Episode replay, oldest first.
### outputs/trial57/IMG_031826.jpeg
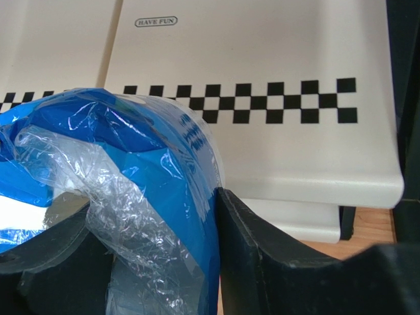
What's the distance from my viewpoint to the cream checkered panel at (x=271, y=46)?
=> 27.6 cm
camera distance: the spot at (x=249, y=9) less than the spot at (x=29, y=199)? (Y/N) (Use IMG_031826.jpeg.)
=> N
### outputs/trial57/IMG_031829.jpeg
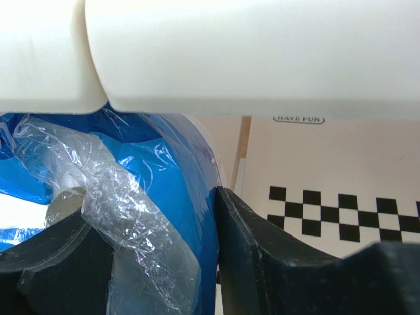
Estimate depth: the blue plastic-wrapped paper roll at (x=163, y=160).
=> 10.9 cm
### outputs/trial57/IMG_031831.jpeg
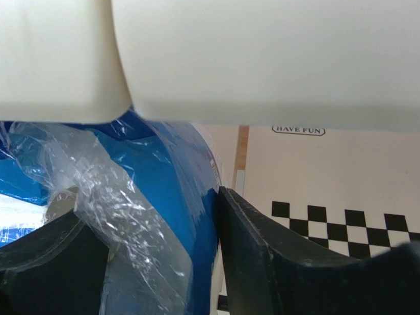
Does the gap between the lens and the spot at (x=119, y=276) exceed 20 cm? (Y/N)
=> N
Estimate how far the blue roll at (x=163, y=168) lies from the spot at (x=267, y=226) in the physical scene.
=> 4.1 cm
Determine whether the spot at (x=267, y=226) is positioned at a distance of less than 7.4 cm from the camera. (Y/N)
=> N
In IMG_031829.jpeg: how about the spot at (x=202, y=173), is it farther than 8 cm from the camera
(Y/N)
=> Y
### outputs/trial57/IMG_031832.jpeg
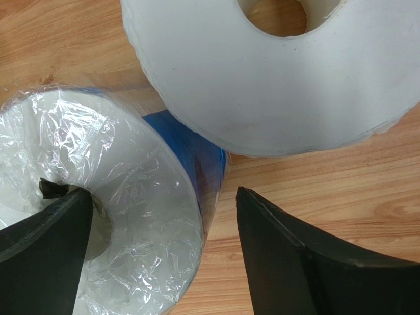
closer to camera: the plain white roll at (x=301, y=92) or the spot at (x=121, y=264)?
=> The plain white roll at (x=301, y=92)
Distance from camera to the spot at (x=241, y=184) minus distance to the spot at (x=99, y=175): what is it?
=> 10.1 cm
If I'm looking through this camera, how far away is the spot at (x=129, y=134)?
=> 12.0 cm
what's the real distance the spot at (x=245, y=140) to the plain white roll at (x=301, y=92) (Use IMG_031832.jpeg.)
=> 2.4 cm
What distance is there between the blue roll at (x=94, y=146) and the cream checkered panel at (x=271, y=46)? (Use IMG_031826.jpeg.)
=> 20.9 cm
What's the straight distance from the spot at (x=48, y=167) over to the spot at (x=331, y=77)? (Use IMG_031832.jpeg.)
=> 10.8 cm
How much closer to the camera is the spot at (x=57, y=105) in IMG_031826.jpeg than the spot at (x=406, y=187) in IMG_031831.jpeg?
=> 14.2 cm
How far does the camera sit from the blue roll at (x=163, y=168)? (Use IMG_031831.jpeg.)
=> 11.7 cm
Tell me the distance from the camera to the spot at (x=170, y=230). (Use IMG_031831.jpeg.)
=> 11.4 cm
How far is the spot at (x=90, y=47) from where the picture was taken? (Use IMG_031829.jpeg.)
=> 6.5 cm
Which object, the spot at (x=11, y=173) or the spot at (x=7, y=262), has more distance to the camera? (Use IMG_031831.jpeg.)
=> The spot at (x=11, y=173)
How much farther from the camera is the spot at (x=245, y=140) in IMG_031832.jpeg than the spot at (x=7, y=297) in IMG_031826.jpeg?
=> 6.9 cm
